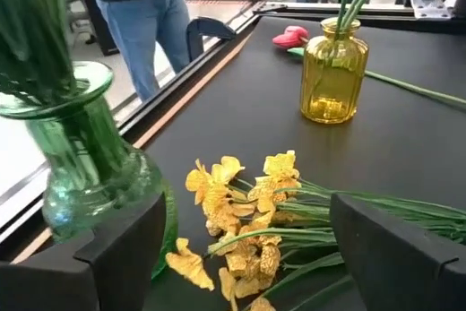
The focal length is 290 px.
Operator: how much do we translate the arm in the plane normal to the approach direction to target the green vase at [90, 168]
Robot: Translate 7.6 cm left and 0.2 cm up.
Operator: Depth reading at the green vase at [90, 168]?
Robot: Roughly 14.1 cm from the viewpoint.
